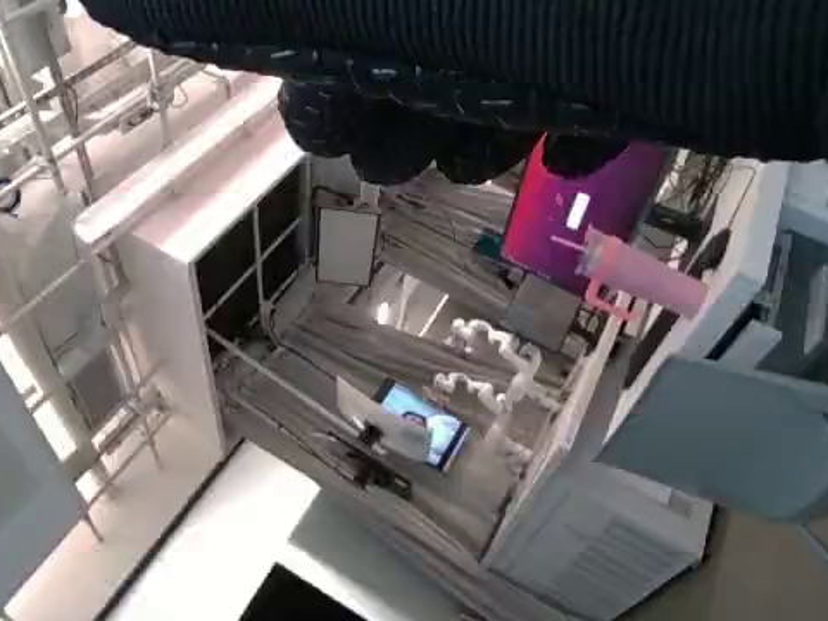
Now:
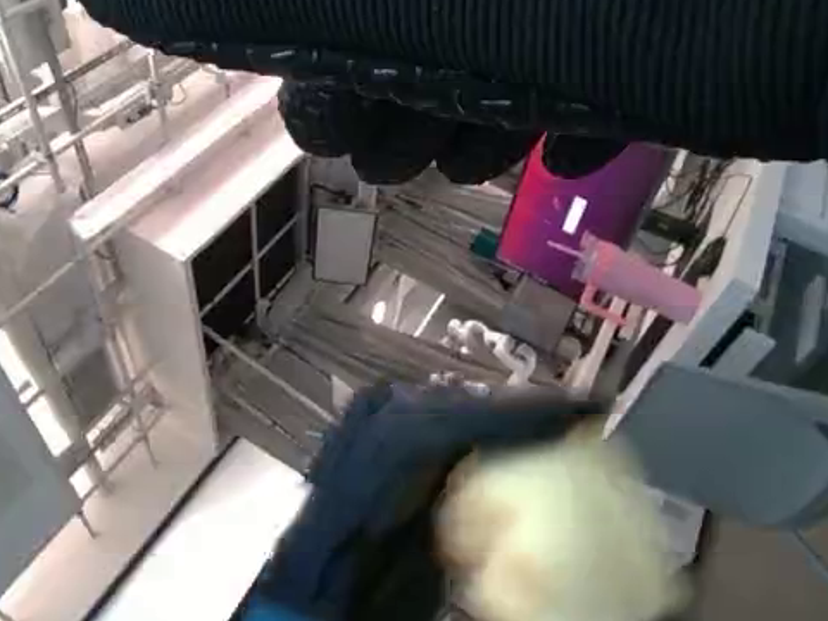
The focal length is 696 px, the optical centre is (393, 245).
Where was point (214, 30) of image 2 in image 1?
on the gripper
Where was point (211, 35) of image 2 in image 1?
on the gripper
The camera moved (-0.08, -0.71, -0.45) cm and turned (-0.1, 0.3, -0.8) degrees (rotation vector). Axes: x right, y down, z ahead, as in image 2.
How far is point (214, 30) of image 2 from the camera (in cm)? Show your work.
Same point in image 1: it moves with the camera, so can't triangulate
Depth by eye ~ 7.7 cm
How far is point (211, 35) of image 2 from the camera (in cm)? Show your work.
Same point in image 1: it moves with the camera, so can't triangulate
Depth by eye ~ 7.8 cm
